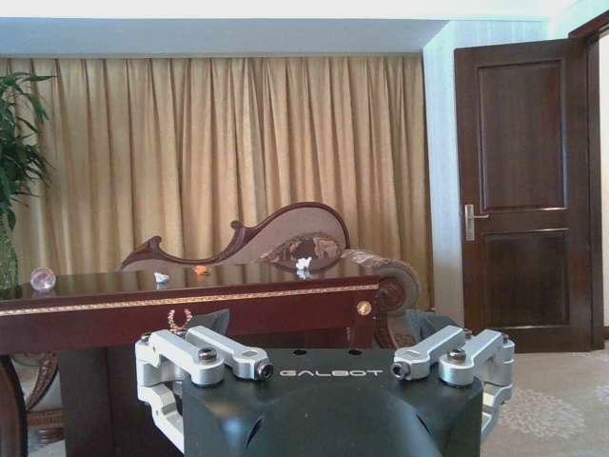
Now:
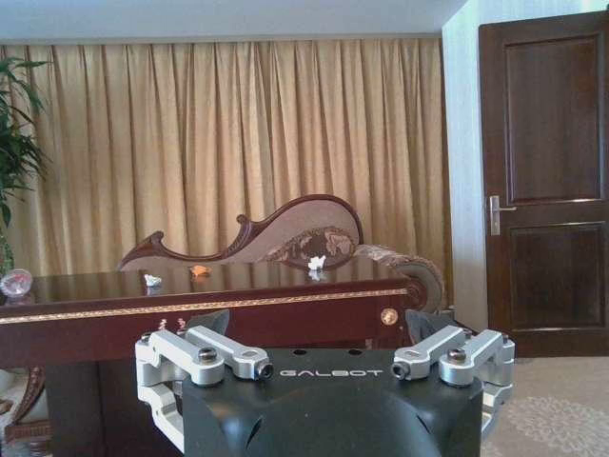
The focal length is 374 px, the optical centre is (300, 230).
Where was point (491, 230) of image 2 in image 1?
[466, 236]
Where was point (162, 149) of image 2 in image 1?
[159, 157]
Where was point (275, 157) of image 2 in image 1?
[267, 166]
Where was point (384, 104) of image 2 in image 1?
[370, 117]
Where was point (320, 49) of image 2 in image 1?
[310, 65]
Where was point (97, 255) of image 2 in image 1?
[96, 258]
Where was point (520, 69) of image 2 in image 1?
[491, 88]
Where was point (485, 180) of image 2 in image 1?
[461, 190]
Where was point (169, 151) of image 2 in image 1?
[167, 160]
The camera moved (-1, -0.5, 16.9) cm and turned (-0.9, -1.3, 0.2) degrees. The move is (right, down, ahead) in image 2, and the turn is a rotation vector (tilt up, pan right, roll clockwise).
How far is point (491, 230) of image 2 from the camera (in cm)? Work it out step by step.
In image 1: (466, 236)
Lens distortion: small
With the camera's turn undone = (466, 236) rotated by (0.9, 1.3, -0.2) degrees = (476, 230)
Disparity in x = 476 − 491 = -15 px
Pixels from centre = 476 − 300 = 176 px
Depth = (focal length × move right − pixels from centre × move ahead) ÷ disparity = (374 × (-1) − 176 × 16.9) ÷ (-15) = (-374 − 2974.4) ÷ (-15) = -3348.4 ÷ (-15) = 223.2 cm
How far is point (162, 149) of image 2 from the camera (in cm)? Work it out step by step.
In image 1: (159, 157)
Lens distortion: small
With the camera's turn undone = (159, 157) rotated by (0.9, 1.3, -0.2) degrees = (168, 152)
Disparity in x = 168 − 162 = 6 px, too small to triangulate
Estimated depth ≈ 295.3 cm
